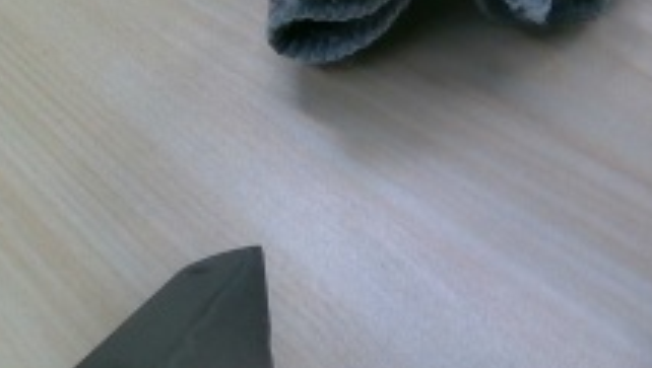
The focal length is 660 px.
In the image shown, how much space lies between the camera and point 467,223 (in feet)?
0.449

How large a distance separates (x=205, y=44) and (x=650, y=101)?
0.370ft

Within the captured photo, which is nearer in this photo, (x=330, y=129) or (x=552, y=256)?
(x=552, y=256)

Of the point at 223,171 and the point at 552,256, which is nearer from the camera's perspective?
the point at 552,256

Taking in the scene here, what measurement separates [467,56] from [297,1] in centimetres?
4.8

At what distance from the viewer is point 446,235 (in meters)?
0.136

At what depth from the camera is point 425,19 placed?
172 mm

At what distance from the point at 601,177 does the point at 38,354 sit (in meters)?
0.122

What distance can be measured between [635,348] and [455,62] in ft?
0.266

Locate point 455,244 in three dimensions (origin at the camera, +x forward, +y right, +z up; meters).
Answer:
(0.134, 0.027, -0.013)

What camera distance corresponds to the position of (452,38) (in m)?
0.166

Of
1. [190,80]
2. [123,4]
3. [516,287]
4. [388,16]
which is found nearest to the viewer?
[516,287]

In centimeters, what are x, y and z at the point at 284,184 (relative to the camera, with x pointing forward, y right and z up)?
(15.4, -0.8, 0.0)

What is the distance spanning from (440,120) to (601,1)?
0.049m

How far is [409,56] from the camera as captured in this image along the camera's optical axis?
6.54 inches

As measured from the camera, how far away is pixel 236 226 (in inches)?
5.92

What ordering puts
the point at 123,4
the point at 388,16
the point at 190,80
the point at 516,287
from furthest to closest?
the point at 123,4 → the point at 190,80 → the point at 388,16 → the point at 516,287

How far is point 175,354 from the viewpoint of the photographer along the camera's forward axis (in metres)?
0.072

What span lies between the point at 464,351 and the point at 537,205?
0.035 metres

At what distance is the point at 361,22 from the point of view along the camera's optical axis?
0.154 m

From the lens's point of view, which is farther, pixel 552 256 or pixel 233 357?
pixel 552 256

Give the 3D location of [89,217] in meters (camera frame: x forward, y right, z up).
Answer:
(0.161, -0.052, -0.008)

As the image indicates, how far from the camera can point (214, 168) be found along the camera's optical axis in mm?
161
